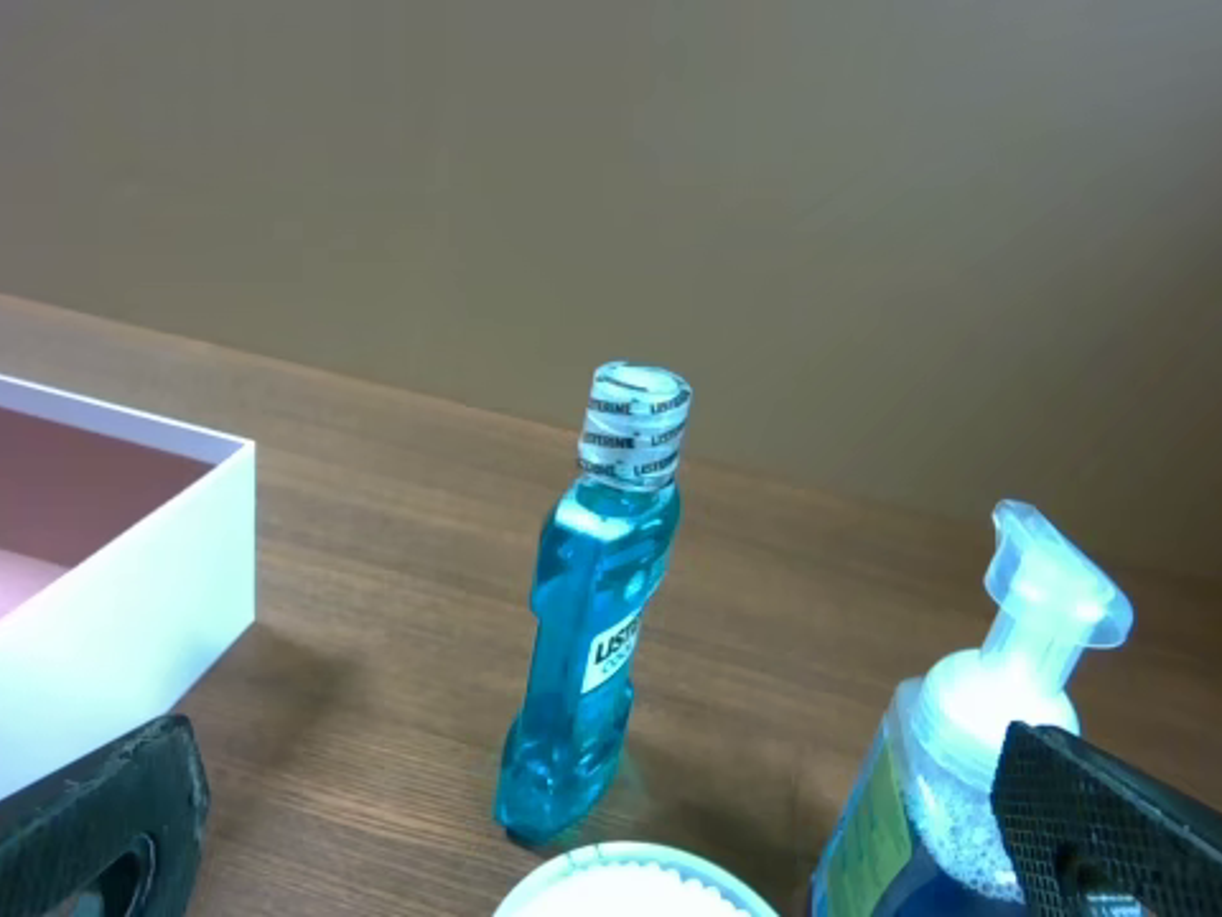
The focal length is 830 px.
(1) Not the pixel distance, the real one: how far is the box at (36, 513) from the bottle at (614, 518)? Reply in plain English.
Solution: Roughly 28.7 centimeters in a straight line.
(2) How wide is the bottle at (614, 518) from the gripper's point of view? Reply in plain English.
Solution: About 3.8 centimeters, judging by the image.
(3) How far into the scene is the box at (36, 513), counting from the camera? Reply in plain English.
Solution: Looks like 36.9 centimeters.
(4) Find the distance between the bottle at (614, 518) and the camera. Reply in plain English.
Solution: It's about 25.1 centimeters away.
